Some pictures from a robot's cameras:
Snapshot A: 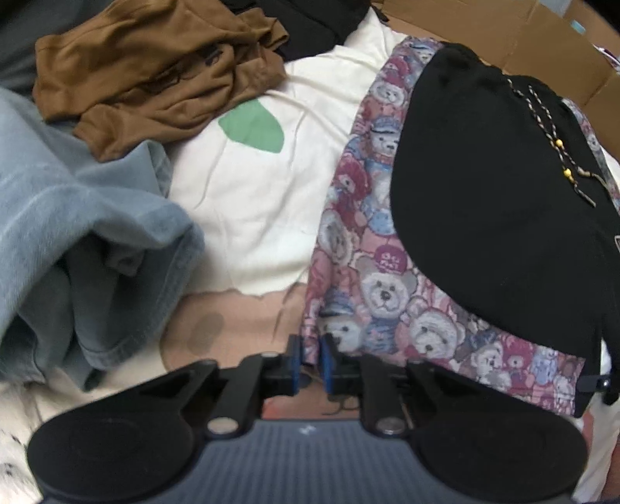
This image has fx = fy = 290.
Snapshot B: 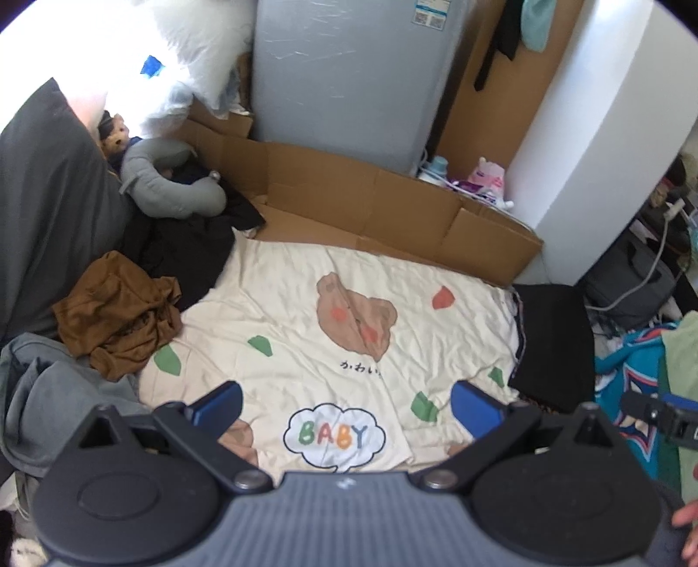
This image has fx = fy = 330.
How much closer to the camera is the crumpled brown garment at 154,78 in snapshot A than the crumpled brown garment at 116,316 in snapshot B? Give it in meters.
0.301 m
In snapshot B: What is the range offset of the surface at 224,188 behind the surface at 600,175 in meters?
0.279 m
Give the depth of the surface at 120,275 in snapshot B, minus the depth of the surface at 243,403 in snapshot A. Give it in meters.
0.453 m
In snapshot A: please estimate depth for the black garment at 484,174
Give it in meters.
0.218 m
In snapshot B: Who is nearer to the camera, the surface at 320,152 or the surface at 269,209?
the surface at 320,152
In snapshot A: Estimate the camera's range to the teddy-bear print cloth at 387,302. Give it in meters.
0.176 m
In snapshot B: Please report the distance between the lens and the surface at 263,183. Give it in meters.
0.824 m
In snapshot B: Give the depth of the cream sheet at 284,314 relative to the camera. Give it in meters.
0.661 m
